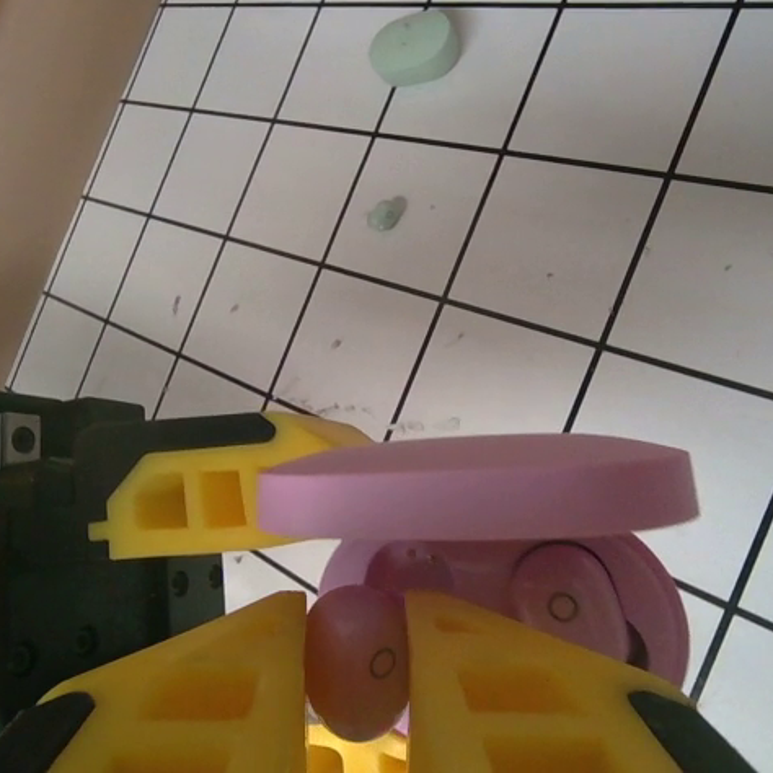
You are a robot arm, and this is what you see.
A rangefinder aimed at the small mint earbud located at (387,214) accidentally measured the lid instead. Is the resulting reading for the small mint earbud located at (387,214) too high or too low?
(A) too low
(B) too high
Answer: (A) too low
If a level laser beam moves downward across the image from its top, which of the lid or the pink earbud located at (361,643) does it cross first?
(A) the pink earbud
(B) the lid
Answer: (B) the lid
